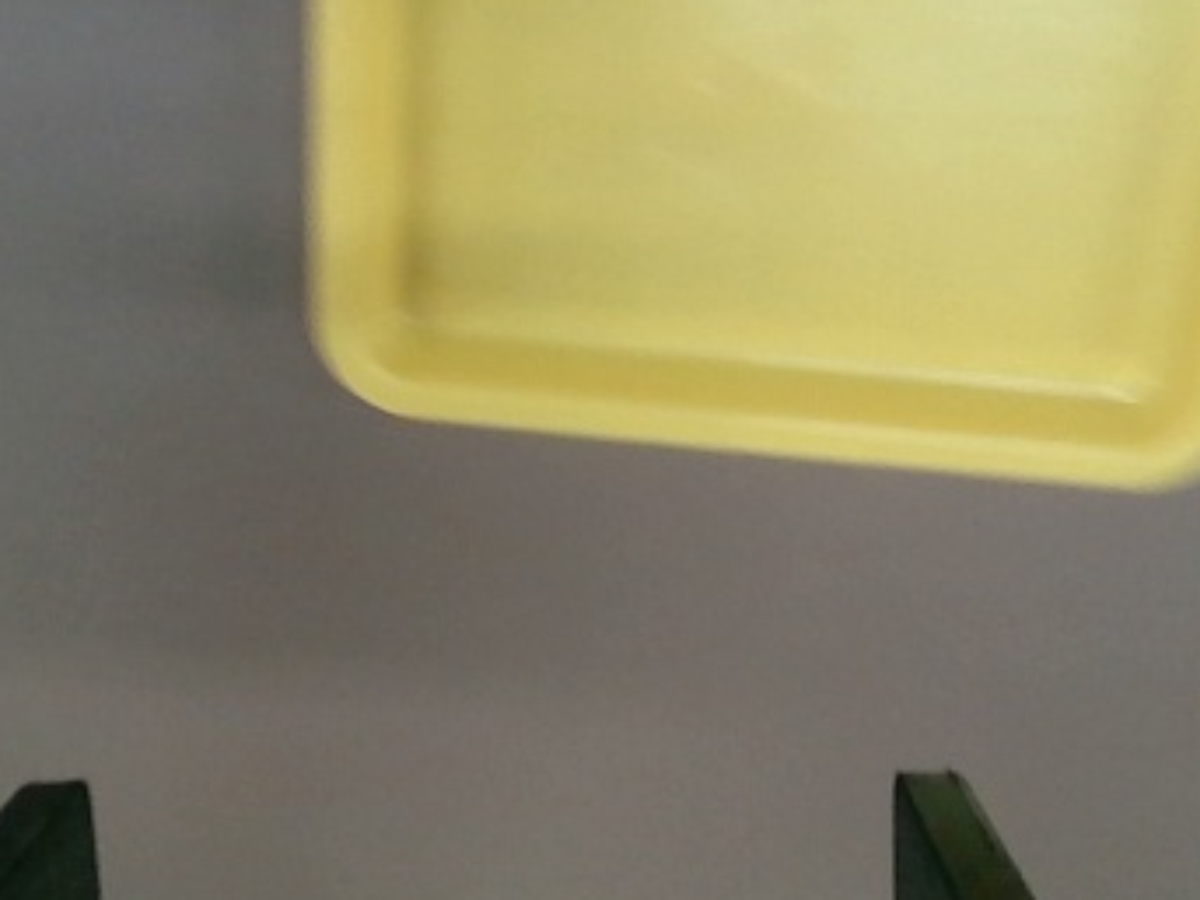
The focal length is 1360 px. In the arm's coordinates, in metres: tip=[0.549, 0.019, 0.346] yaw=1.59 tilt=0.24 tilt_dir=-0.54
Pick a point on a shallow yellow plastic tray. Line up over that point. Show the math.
Shallow yellow plastic tray: pixel (830, 54)
Where the gripper would land: (670, 168)
Offset right in the image ≈ 0.056 m
Offset up in the image ≈ 0.041 m
Image right, in the arm's axes = (cos(yaw), sin(yaw)) = (cos(1.59), sin(1.59)) = (-0.019, 1.000)
Image up, in the arm's axes = (-sin(yaw), cos(yaw)) = (-1.000, -0.019)
Move = offset right × image right + offset up × image up = 0.056 × (-0.019, 1.000) + 0.041 × (-1.000, -0.019) = (-0.042, 0.055) m
Goal = tip + move = (0.549, 0.019) + (-0.042, 0.055) = (0.507, 0.074) m
Distance to move = √((-0.042)² + 0.055²) = 0.069 m
Lined up before the move (within 0.02 m)? 0.069 ≥ 0.02, so no
